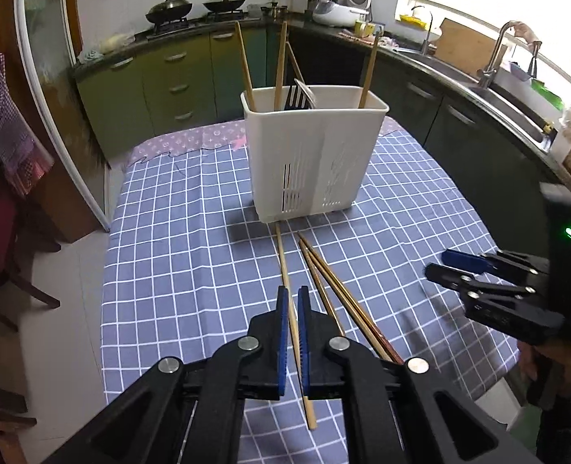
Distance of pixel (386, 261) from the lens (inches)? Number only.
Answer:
11.8
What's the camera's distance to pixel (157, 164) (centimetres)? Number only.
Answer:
39.8
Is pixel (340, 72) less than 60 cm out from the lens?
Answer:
No
